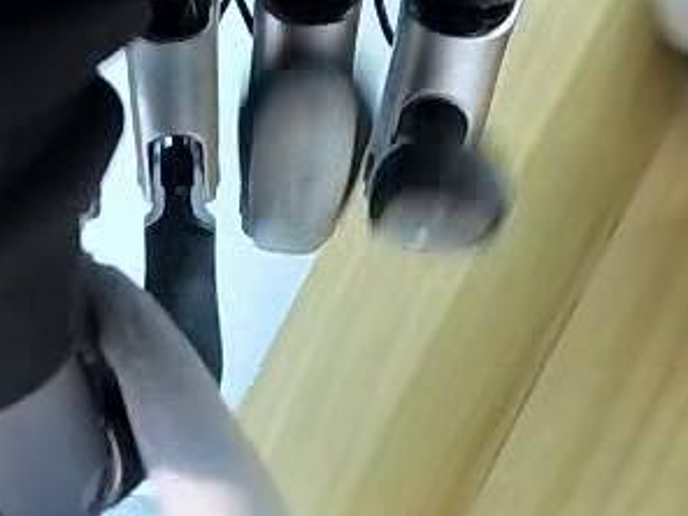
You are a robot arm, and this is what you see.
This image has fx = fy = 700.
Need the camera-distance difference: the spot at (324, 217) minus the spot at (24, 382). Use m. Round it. 0.06m
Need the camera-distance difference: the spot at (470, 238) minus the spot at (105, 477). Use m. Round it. 0.03m
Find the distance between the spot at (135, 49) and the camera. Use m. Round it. 0.11m
